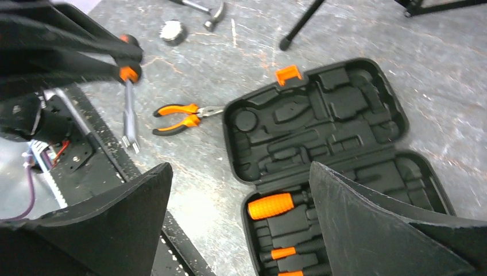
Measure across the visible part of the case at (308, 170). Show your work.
True size ≈ 25.0 cm
Opposite edges: (243, 202), (408, 122)
Apparent size = √((408 - 243)² + (202 - 122)²) = 183 px
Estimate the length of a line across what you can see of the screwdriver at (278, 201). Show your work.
True size ≈ 2.7 cm
Opposite edges: (277, 194), (282, 213)
Apparent size = √((282 - 277)² + (213 - 194)²) = 20 px
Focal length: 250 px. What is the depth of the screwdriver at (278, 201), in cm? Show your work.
Distance = focal length × true size / apparent size = 250 × 2.7 / 20 = 33.8 cm
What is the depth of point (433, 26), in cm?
38.9
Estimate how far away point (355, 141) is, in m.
0.352
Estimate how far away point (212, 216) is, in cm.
39.7
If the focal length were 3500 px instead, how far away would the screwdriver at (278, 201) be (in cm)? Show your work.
Distance = focal length × true size / apparent size = 3500 × 2.7 / 20 = 472.5 cm
